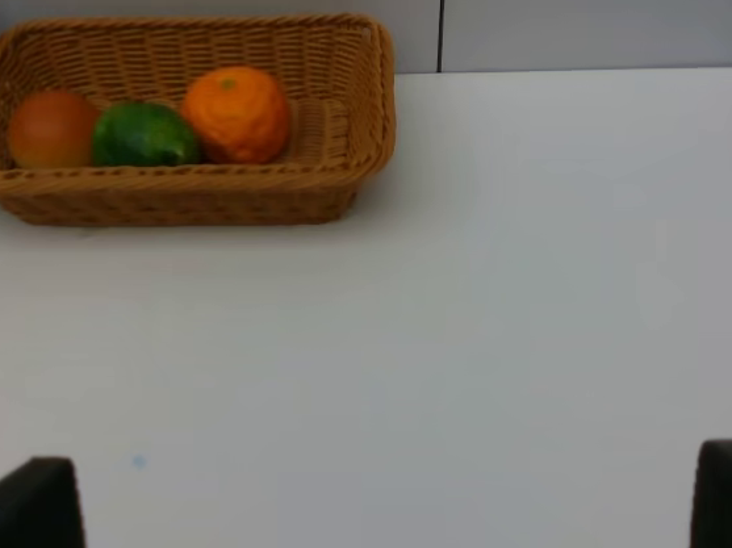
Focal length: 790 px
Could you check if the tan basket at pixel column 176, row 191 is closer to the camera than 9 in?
No
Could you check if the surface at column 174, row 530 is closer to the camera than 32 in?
Yes
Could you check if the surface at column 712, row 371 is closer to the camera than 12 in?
No
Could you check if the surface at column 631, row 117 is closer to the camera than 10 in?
No
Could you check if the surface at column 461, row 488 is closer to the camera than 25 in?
Yes
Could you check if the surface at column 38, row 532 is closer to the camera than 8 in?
Yes
